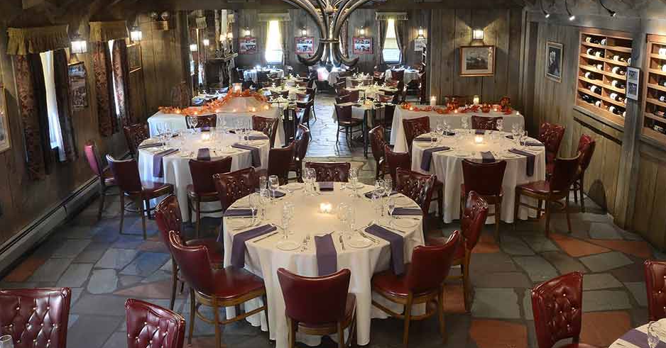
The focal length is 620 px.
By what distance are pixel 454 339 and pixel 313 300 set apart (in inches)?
62.4

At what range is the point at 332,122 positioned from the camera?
14834 millimetres

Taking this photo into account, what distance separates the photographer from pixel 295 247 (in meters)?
4.82

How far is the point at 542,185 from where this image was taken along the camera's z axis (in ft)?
24.6

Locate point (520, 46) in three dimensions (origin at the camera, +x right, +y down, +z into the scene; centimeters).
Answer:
(371, -253, 1202)

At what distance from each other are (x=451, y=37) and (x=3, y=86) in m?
7.99

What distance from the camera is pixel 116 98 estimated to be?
1076 centimetres

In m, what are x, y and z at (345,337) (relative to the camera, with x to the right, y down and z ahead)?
(0.11, 1.35, 5.14)

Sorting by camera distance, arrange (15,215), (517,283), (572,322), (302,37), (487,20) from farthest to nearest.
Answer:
(302,37), (487,20), (15,215), (517,283), (572,322)

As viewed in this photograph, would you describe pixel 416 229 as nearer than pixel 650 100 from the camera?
Yes

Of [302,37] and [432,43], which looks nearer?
[432,43]

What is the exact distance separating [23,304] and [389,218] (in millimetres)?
2809

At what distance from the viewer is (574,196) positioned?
8479 millimetres

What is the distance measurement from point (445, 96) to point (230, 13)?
38.6ft

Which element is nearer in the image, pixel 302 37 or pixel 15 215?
pixel 15 215

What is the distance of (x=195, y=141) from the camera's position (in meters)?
8.57

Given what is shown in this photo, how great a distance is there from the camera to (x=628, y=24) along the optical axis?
7.23 metres

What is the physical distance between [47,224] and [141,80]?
5367mm

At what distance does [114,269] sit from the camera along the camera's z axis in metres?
6.77

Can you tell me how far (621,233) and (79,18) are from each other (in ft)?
26.2

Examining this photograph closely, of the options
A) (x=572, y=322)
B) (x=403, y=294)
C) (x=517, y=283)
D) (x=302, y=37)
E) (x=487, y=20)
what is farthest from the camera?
(x=302, y=37)

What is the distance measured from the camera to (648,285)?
412 cm

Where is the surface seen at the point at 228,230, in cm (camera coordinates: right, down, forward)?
(-87, 47, 524)
